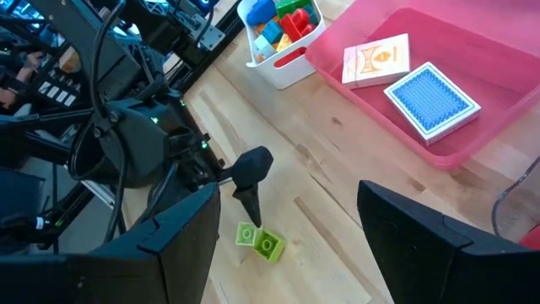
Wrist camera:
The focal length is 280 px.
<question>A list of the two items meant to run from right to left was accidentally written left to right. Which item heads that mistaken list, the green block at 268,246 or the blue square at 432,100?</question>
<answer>The green block.</answer>
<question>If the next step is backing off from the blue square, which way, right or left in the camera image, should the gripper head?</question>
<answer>Left.</answer>
